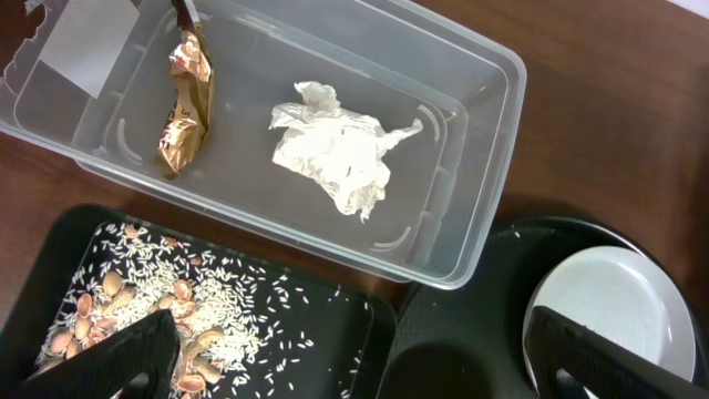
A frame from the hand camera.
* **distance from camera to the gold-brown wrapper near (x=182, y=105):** 0.293 meters.
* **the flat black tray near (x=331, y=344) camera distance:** 0.322 meters.
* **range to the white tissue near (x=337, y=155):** 0.298 meters.
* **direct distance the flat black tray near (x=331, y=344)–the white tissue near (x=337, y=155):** 0.168 meters.
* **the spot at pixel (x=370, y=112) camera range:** 0.353 meters.
